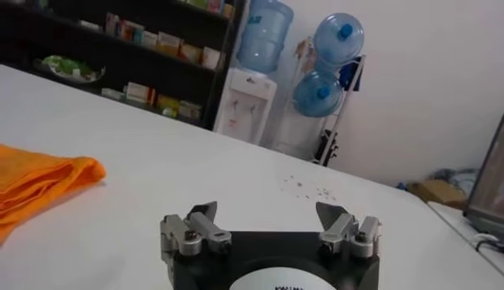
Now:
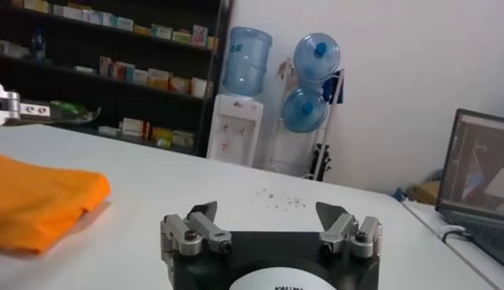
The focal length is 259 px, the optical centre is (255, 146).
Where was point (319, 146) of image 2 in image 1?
[328, 132]
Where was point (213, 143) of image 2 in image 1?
[220, 118]
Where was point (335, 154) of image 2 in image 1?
[341, 142]
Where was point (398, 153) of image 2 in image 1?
[404, 147]
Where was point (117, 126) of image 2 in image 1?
[121, 90]
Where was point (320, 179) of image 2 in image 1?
[326, 165]
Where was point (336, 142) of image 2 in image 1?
[345, 130]
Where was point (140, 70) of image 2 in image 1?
[150, 33]
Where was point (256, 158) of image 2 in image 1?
[263, 138]
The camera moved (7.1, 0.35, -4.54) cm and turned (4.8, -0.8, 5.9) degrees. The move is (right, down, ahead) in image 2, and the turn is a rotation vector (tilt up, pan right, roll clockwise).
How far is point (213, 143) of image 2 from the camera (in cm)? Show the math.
Match in image 1: (220, 118)
Lens distortion: small
Corrected for the turn = (220, 118) rotated by (-4.8, 0.8, -5.9) degrees = (222, 143)
Shift in x = 222 - 213 = 9 px, too small to triangulate
Estimated depth ~ 165.7 cm
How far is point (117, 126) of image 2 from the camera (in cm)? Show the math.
Match in image 1: (121, 90)
Lens distortion: small
Corrected for the turn = (121, 90) rotated by (-4.8, 0.8, -5.9) degrees = (123, 126)
Shift in x = 123 - 117 = 6 px, too small to triangulate
Estimated depth ~ 198.2 cm
